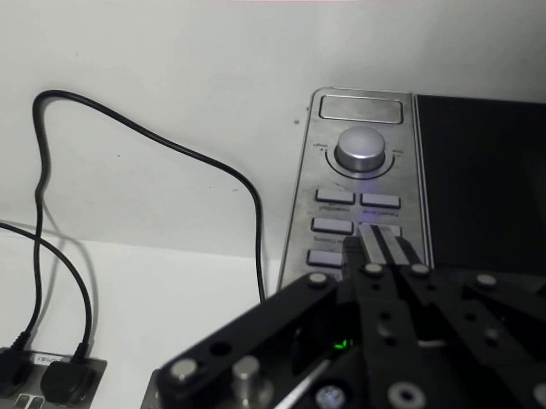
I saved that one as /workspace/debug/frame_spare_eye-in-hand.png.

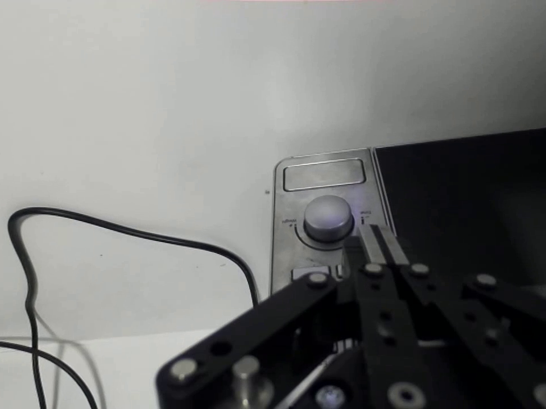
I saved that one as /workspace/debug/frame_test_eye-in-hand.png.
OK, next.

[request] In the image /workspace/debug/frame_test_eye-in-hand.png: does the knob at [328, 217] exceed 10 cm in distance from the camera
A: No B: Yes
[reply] B
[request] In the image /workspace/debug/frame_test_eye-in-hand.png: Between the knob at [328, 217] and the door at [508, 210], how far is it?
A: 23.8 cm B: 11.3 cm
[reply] B
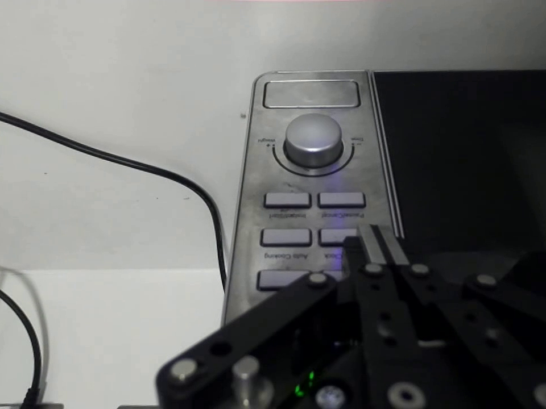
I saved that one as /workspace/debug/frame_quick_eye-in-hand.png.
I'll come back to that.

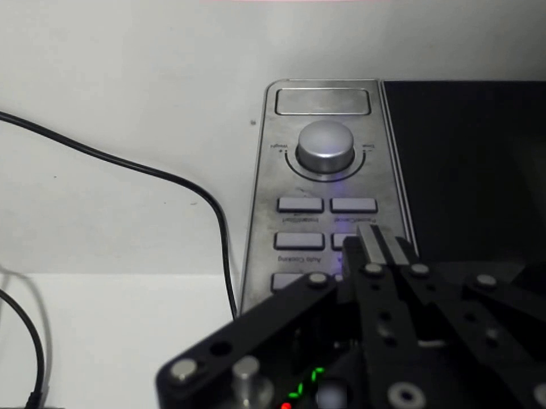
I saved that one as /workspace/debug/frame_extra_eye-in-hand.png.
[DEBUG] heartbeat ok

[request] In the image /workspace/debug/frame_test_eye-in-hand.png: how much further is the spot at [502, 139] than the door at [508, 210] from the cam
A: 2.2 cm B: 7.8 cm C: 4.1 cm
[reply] C
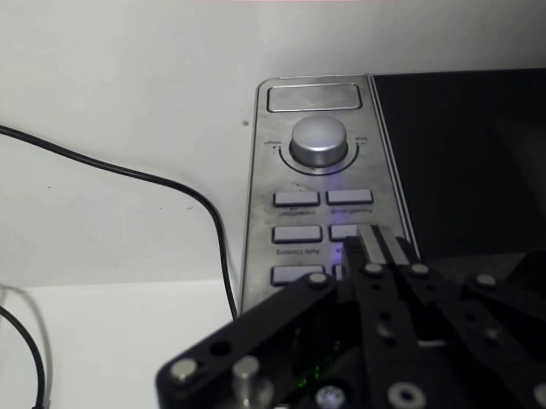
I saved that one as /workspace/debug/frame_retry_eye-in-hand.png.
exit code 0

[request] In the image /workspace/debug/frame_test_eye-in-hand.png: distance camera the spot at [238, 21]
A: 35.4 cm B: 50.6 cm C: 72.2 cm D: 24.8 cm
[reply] D
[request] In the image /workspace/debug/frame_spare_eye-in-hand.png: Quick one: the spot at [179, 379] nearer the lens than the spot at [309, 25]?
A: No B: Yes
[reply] B
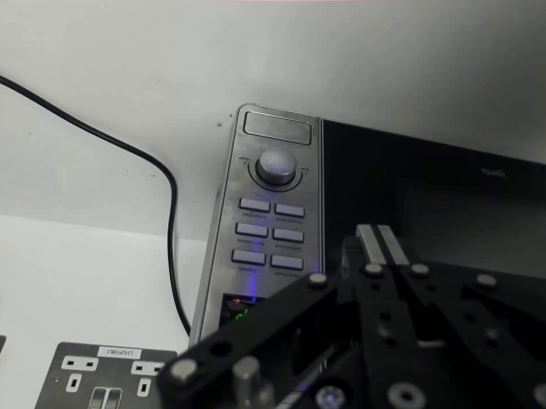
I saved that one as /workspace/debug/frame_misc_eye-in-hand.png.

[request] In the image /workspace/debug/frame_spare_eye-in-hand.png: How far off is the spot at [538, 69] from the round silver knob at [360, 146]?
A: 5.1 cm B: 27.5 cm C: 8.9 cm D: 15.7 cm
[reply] D
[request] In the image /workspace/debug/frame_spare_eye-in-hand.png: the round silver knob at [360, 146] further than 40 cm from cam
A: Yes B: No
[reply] B
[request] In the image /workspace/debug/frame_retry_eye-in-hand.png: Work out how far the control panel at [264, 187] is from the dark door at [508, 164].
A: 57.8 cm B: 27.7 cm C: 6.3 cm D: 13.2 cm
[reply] D
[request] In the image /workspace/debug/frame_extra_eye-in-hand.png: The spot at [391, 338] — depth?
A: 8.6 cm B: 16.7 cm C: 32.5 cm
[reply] A
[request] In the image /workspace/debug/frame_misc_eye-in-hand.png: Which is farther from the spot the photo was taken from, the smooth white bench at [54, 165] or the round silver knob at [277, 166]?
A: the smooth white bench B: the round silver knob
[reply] A
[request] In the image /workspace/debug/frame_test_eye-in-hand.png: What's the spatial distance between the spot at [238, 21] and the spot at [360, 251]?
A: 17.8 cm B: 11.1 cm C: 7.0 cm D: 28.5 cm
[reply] A
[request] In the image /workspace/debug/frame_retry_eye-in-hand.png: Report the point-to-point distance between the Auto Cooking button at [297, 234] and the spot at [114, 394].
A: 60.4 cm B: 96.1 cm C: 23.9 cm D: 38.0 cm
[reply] D
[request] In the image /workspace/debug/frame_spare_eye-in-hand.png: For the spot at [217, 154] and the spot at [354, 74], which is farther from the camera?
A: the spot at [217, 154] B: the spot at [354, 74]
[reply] A
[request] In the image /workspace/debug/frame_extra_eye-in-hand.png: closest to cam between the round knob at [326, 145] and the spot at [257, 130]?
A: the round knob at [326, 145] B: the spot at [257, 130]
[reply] A
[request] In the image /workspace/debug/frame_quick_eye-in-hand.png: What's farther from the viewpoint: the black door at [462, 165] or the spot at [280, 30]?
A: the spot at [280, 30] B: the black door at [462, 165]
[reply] A
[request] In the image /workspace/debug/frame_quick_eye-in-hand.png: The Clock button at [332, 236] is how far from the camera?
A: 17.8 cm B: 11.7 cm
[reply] A
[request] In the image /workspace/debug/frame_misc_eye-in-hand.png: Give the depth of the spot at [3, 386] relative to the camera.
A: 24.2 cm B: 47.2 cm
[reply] B
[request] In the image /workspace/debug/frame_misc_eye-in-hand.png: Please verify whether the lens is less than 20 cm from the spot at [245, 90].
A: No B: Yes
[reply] A
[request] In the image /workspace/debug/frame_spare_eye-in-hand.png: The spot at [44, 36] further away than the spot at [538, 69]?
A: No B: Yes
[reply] B
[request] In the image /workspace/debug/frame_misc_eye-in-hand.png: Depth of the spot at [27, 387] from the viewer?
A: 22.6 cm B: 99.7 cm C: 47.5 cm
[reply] C
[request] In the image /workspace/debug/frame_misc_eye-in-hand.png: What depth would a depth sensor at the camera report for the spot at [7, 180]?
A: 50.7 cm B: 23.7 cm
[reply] A
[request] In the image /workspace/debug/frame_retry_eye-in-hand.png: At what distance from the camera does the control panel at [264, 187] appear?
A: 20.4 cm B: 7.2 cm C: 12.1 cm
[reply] A
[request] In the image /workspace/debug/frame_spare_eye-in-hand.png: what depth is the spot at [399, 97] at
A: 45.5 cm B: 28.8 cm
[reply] B
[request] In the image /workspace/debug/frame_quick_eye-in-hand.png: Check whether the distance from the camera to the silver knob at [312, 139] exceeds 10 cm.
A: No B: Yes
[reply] B
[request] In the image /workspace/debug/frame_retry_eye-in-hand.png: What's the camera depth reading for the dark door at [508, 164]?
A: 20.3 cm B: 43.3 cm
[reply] A
